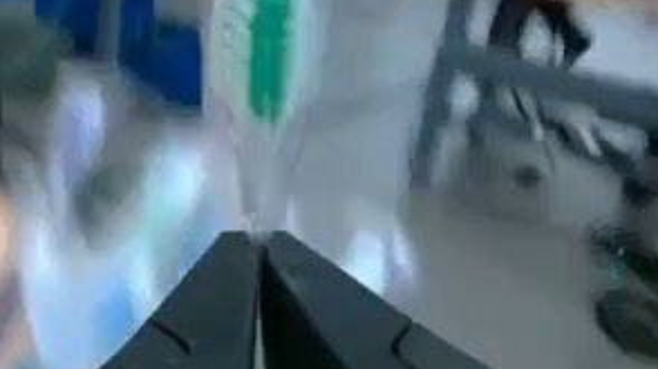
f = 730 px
the spot at 455,106 minus the spot at 459,36 depth: 0.49 metres
the spot at 513,338 minus the spot at 236,345 depth: 1.98 metres
the spot at 462,157 minus the spot at 654,1 depth: 0.97 metres
Euclidean distance the spot at 654,1 to the spot at 455,106: 1.03 metres
the spot at 513,278 distance from lens: 2.34 metres
distance from the spot at 513,278 to the spot at 462,157: 0.94 metres
